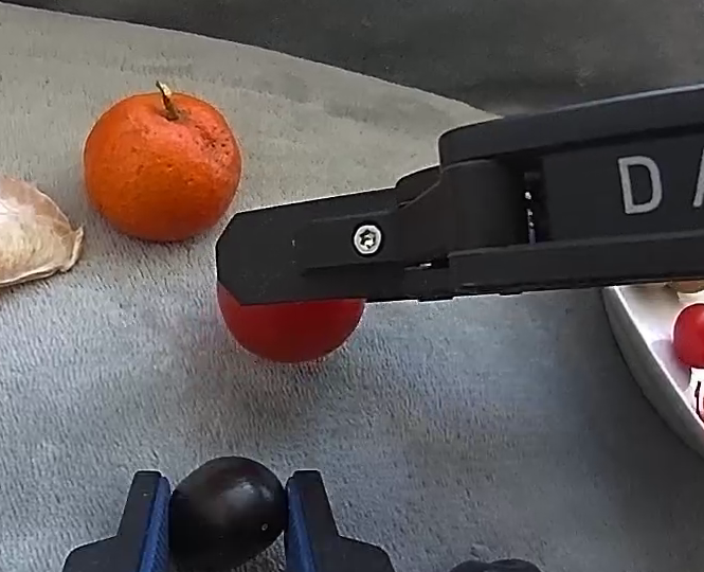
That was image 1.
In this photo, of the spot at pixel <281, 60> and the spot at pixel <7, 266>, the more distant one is the spot at pixel <281, 60>.
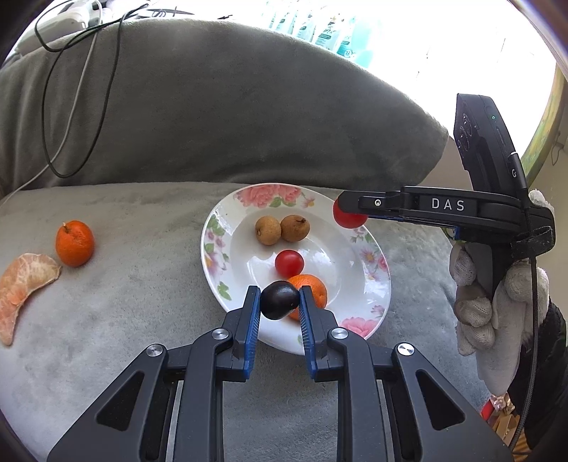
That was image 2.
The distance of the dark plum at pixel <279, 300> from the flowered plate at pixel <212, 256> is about 6.9 cm.
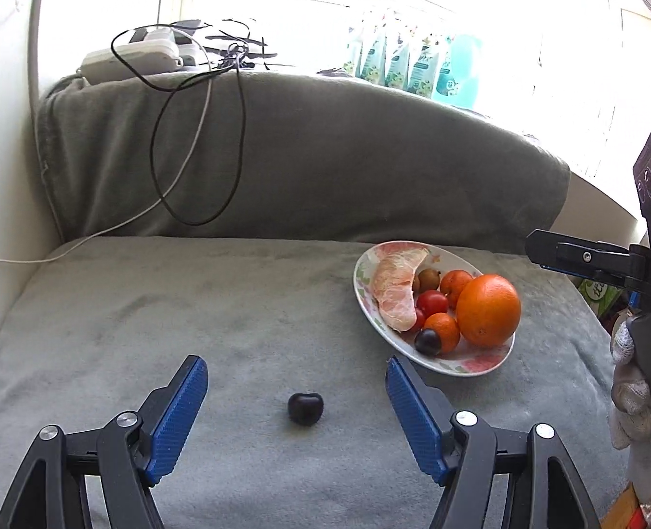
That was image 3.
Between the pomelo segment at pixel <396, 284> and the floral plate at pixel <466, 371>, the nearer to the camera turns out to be the floral plate.
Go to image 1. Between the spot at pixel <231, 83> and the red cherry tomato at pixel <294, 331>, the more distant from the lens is the spot at pixel <231, 83>.
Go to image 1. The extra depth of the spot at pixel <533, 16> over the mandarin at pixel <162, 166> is 13.8 cm.
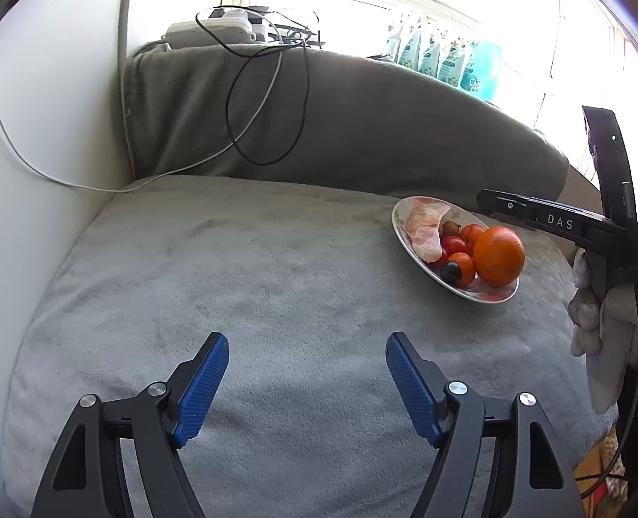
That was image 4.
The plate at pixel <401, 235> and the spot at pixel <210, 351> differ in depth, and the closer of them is the spot at pixel <210, 351>.
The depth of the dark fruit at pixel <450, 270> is 22.9 cm.
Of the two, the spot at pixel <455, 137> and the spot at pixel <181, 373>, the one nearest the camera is the spot at pixel <181, 373>.
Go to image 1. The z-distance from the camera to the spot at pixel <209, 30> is 26.1 cm.
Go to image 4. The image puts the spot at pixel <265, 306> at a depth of 20.8 cm.
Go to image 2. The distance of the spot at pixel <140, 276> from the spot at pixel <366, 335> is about 18.7 cm.
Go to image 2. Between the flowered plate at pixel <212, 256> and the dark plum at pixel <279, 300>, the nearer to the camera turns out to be the dark plum.
